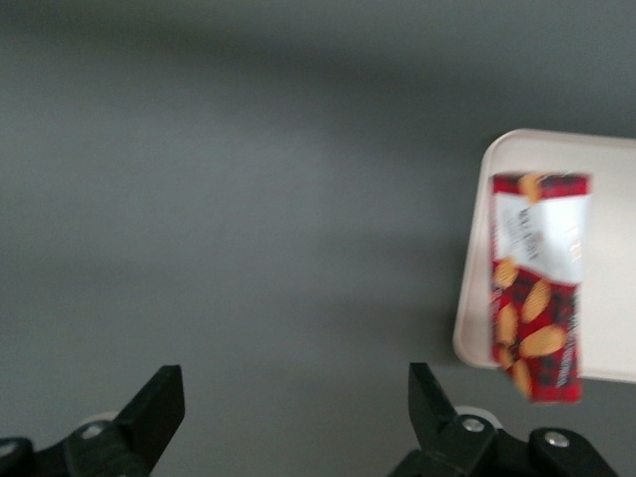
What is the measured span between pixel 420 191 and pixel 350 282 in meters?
0.129

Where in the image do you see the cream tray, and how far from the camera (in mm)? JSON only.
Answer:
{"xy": [477, 297], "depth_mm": 438}

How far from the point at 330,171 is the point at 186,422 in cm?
36.2

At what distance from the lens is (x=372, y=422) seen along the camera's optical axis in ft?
1.551

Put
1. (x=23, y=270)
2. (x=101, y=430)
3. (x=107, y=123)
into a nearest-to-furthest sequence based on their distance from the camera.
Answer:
(x=101, y=430), (x=107, y=123), (x=23, y=270)

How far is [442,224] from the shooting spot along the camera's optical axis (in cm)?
42.8

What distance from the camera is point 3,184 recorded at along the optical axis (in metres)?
0.446

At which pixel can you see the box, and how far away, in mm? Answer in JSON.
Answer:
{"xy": [539, 282], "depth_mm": 350}

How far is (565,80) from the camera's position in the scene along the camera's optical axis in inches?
15.67

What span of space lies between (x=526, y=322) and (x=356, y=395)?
0.213 metres

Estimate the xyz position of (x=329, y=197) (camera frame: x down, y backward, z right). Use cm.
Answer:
(-4.6, -42.9, 1.3)

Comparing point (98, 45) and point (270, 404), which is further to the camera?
point (270, 404)

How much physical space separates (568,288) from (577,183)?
0.288 feet

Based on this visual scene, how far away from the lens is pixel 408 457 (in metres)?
0.084

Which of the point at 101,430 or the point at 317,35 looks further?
the point at 317,35

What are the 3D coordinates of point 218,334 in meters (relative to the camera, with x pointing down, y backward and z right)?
(0.116, -0.463, -0.120)

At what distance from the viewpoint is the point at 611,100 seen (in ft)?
1.309

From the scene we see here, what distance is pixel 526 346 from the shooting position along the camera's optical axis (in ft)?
1.211

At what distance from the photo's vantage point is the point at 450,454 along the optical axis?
0.292 ft
